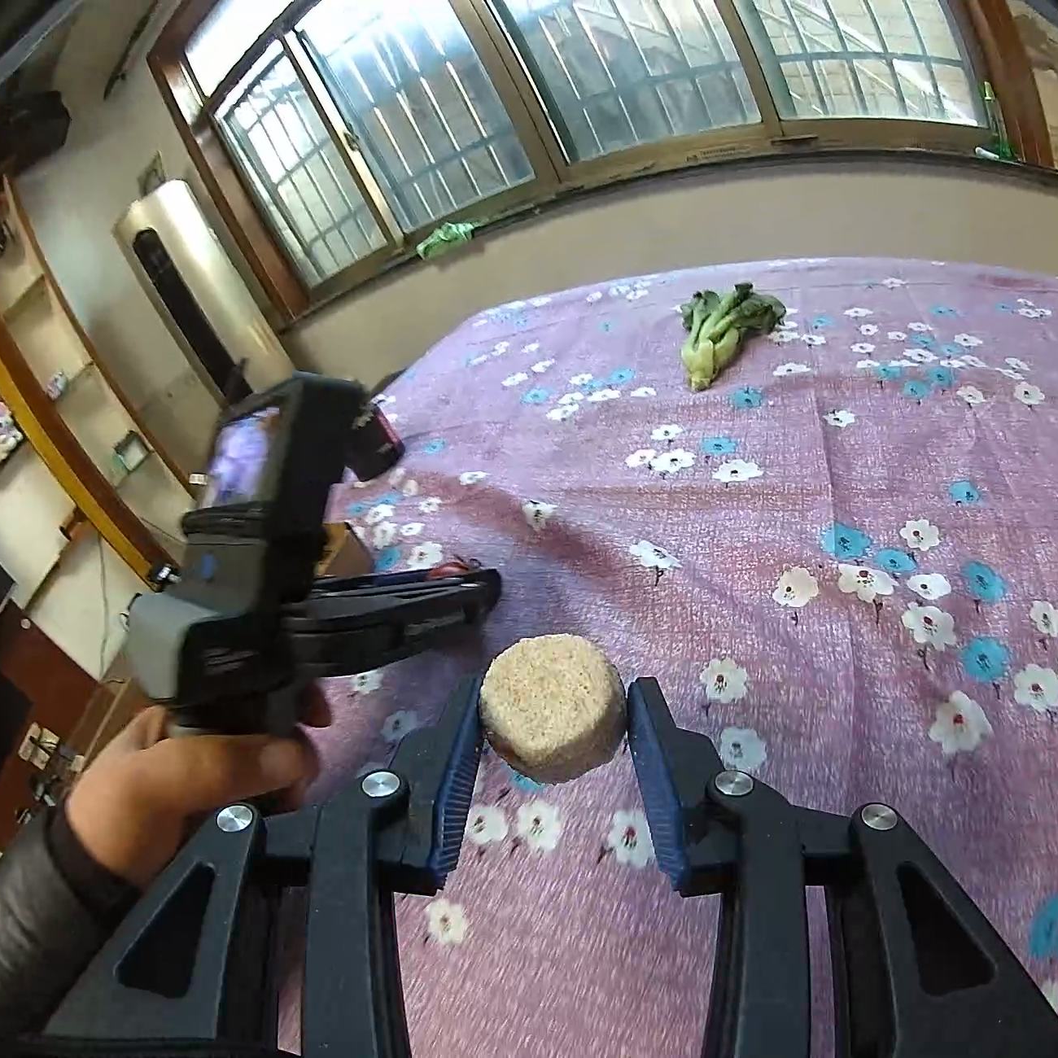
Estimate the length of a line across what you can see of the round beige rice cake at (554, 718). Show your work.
True span: about 3.5 cm
Edges: (542, 635), (565, 783)
Span in the image = sqrt((565 - 542)^2 + (783 - 635)^2) = 150 px
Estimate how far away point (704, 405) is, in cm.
32.1
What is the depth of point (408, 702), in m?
0.244
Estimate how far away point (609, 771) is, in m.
0.181
